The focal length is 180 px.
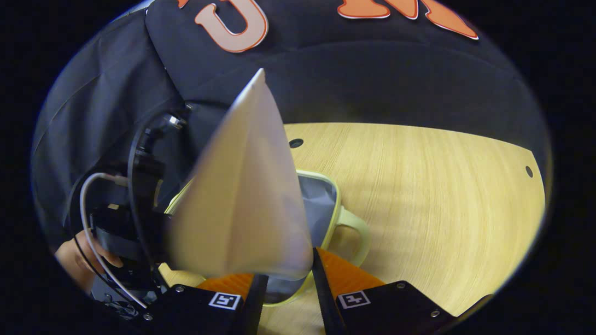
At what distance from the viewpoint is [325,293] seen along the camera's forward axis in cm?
6.9

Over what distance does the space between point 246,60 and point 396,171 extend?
0.558 meters

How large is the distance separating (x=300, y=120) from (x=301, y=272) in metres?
0.599

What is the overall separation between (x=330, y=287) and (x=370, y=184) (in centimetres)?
32.7

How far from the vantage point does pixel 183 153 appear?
0.636 meters

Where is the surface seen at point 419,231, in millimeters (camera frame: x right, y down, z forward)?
(228, 129, 245)

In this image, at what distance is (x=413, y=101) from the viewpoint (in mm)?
384

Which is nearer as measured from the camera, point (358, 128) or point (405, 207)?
point (405, 207)

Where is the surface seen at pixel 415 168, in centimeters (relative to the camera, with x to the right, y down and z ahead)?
(28.5, 0.0, 35.3)

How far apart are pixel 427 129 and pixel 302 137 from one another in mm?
438

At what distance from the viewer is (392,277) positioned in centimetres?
20.1

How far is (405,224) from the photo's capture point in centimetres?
26.7

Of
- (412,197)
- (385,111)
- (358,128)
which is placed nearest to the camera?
(412,197)

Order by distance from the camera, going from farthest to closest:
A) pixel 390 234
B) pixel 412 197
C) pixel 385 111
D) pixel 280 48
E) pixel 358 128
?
pixel 358 128, pixel 385 111, pixel 280 48, pixel 412 197, pixel 390 234

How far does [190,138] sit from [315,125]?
0.581 meters

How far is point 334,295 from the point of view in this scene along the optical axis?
0.065 m

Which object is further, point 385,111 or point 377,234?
point 385,111

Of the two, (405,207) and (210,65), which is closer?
(405,207)

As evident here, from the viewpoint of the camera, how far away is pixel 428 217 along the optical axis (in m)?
0.256

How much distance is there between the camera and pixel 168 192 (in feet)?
1.974

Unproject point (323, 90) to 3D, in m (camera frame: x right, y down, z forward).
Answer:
(0.080, -0.263, 0.482)

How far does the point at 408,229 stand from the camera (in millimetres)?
258

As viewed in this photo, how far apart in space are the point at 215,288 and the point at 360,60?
52.0 cm
